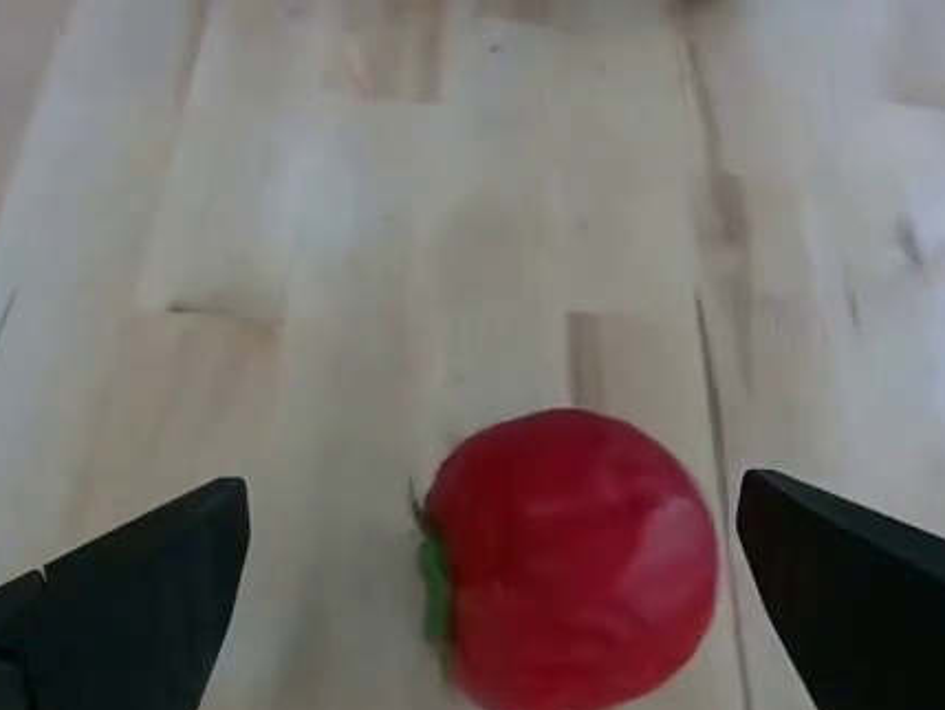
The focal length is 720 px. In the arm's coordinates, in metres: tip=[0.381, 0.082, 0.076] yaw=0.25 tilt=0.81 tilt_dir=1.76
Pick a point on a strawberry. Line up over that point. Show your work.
Strawberry: at (569, 561)
Spot straight below the gripper: (489, 558)
Offset right in the picture ≈ 0.015 m
Offset up in the picture ≈ -0.001 m
Picture right, in the arm's axes = (cos(yaw), sin(yaw)) = (cos(0.25), sin(0.25)) = (0.969, 0.247)
Picture up, in the arm's axes = (-sin(yaw), cos(yaw)) = (-0.247, 0.969)
Move = offset right × picture right + offset up × picture up = 0.015 × (0.969, 0.247) + (-0.001) × (-0.247, 0.969) = (0.015, 0.003) m
Goal = tip + move = (0.381, 0.082) + (0.015, 0.003) = (0.396, 0.085) m
Distance to move = √(0.015² + 0.003²) = 0.015 m
Lined up to begin with (within 0.02 m)? 0.015 < 0.02, so yes
